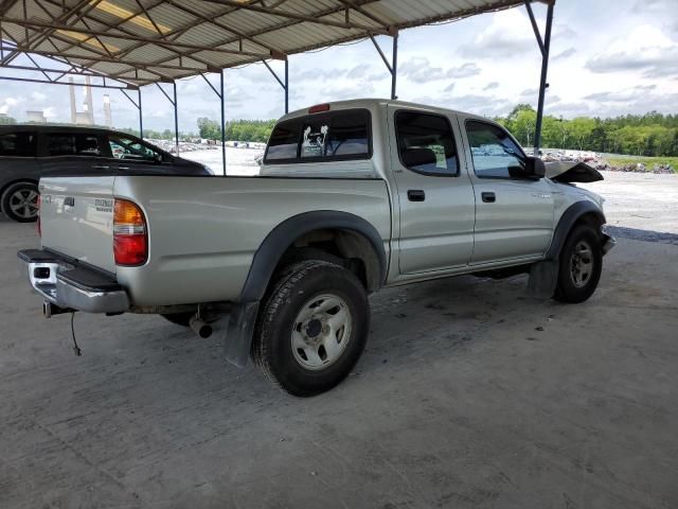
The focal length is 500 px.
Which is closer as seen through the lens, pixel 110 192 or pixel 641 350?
pixel 110 192

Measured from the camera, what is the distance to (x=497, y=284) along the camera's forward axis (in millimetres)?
5789

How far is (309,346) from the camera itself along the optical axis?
3.01 metres

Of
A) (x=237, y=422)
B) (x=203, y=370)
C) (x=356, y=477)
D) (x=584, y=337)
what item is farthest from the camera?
(x=584, y=337)

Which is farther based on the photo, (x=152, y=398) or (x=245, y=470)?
(x=152, y=398)

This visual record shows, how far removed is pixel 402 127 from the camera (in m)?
3.59

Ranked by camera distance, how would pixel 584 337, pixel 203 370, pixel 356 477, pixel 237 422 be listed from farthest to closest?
1. pixel 584 337
2. pixel 203 370
3. pixel 237 422
4. pixel 356 477

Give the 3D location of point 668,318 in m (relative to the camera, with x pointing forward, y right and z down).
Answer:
(4.62, 3.07, 0.60)

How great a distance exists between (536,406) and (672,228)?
9324mm

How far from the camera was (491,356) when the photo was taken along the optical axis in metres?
3.66

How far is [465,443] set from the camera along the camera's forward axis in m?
2.53

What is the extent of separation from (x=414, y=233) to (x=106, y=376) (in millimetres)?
2276

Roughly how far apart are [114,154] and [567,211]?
812 centimetres

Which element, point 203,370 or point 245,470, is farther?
point 203,370

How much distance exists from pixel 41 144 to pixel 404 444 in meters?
9.41

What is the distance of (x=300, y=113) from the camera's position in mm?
4180

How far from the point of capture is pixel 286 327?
281 cm

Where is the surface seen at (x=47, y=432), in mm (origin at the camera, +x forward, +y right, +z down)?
(2584, -1520, 924)

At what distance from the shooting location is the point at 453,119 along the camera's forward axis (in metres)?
3.95

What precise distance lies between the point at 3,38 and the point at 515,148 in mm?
23056

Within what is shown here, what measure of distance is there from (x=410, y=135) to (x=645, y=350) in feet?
8.03

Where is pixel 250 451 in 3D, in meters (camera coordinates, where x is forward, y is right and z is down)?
(2.46, -0.44, 0.97)

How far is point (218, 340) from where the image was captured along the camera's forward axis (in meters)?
3.89
